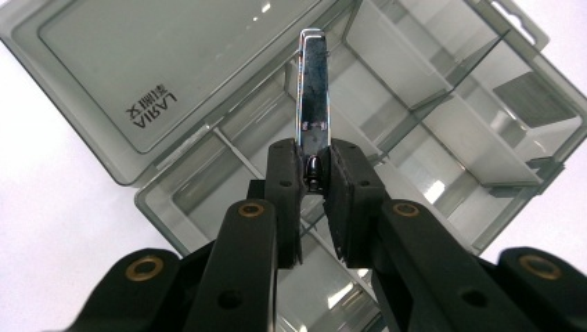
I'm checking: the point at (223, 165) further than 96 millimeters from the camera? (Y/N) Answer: Y
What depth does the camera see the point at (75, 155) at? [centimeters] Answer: around 17.0 centimeters
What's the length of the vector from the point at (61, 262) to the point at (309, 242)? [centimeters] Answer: around 13.7 centimeters
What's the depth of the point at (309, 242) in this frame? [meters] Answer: around 0.174 meters
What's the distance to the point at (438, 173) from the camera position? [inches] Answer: around 7.3 inches
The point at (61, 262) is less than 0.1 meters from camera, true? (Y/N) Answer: N
